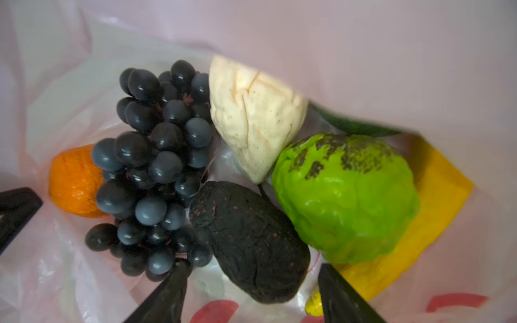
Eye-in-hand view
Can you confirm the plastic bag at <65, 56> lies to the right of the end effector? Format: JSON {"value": false}
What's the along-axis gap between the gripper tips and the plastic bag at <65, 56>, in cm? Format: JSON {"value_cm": 15.3}
